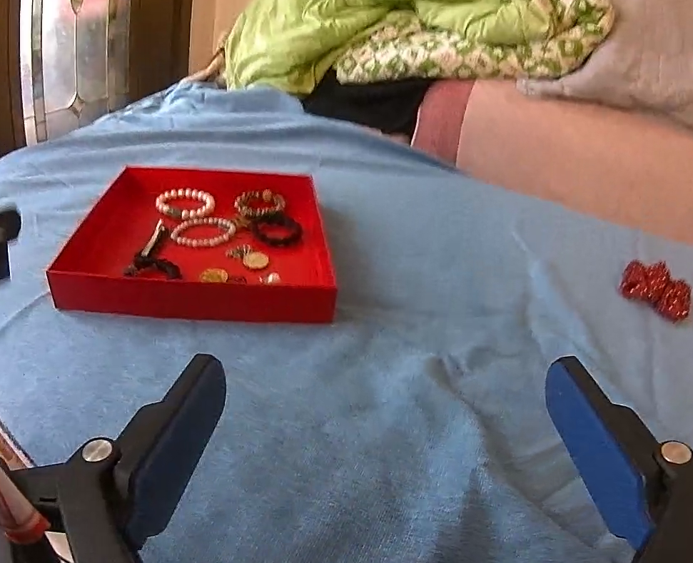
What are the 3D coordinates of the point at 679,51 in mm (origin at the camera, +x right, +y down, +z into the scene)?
(588, -398, 528)

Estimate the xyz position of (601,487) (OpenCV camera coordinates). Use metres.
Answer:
(0.054, 0.047, 0.076)

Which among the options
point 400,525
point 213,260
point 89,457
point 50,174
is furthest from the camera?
point 50,174

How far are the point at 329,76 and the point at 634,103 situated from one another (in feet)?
1.985

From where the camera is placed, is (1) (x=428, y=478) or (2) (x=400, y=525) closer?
(2) (x=400, y=525)

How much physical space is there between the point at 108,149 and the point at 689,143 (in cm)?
97.3

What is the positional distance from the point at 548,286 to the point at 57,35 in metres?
1.211

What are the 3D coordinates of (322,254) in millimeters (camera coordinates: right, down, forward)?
(-22, -25, 403)

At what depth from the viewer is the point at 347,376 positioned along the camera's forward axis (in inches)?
11.62

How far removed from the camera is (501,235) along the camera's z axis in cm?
51.9

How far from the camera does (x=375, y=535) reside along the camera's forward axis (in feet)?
0.644

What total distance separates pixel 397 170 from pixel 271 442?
528mm

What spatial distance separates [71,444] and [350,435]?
0.568ft

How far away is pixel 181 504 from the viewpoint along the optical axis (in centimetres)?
19.9

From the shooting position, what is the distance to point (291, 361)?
0.303 metres

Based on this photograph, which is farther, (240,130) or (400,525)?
(240,130)

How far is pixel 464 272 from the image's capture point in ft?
1.421

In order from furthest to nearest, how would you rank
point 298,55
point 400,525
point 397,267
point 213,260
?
1. point 298,55
2. point 397,267
3. point 213,260
4. point 400,525

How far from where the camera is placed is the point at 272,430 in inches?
9.81

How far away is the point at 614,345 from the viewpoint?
0.346 metres

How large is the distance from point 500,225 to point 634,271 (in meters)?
0.186

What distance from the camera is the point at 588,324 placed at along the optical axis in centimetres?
37.3

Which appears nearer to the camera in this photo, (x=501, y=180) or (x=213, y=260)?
(x=213, y=260)
